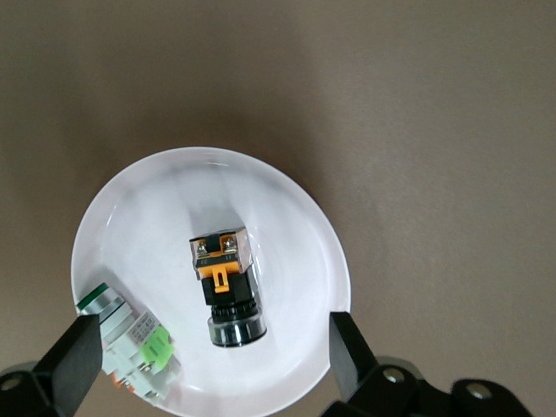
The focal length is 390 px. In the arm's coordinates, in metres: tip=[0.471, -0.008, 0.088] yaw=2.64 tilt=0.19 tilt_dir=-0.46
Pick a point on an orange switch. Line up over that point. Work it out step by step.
Orange switch: at (225, 282)
Spot straight below the gripper: (241, 266)
Gap right in the picture ≈ -0.009 m
Gap up in the picture ≈ -0.009 m
Picture right, in the arm's axes = (cos(yaw), sin(yaw)) = (cos(2.64), sin(2.64)) = (-0.877, 0.481)
Picture up, in the arm's axes = (-sin(yaw), cos(yaw)) = (-0.481, -0.877)
Move = gap right · picture right + gap up · picture up = -0.009 · (-0.877, 0.481) + (-0.009) · (-0.481, -0.877) = (0.012, 0.004) m
New position = tip + move = (0.471, -0.008) + (0.012, 0.004) = (0.483, -0.004) m
Distance to move = √(0.012² + 0.004²) = 0.013 m
Already lined up (within 0.02 m)? 0.013 < 0.02, so yes
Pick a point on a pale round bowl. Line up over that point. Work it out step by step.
Pale round bowl: at (168, 208)
Spot straight below the gripper: (241, 266)
Gap right in the picture ≈ -0.054 m
Gap up in the picture ≈ 0.027 m
Picture right, in the arm's axes = (cos(yaw), sin(yaw)) = (cos(2.64), sin(2.64)) = (-0.877, 0.481)
Picture up, in the arm's axes = (-sin(yaw), cos(yaw)) = (-0.481, -0.877)
Move = gap right · picture right + gap up · picture up = -0.054 · (-0.877, 0.481) + 0.027 · (-0.481, -0.877) = (0.034, -0.050) m
New position = tip + move = (0.471, -0.008) + (0.034, -0.050) = (0.505, -0.058) m
Distance to move = √(0.034² + (-0.050)²) = 0.060 m
Already lined up (within 0.02 m)? 0.060 ≥ 0.02, so no
